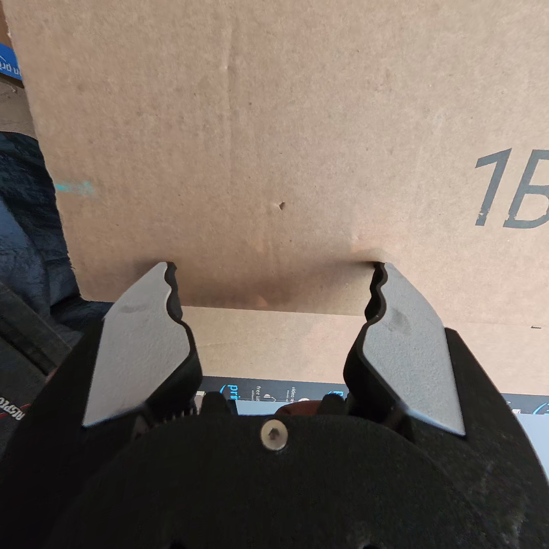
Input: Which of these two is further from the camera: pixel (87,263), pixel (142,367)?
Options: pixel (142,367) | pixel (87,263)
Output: pixel (87,263)
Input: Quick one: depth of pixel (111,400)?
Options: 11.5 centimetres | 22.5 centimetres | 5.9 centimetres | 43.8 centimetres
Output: 5.9 centimetres
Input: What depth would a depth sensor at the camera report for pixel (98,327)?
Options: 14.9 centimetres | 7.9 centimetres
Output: 7.9 centimetres
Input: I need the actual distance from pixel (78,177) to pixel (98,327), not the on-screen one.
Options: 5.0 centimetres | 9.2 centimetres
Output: 9.2 centimetres
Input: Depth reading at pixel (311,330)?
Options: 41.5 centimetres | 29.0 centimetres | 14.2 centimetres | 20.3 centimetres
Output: 29.0 centimetres
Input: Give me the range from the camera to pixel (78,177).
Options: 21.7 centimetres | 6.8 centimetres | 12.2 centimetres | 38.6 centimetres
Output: 12.2 centimetres
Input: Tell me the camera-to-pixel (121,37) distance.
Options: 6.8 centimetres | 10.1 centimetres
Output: 10.1 centimetres
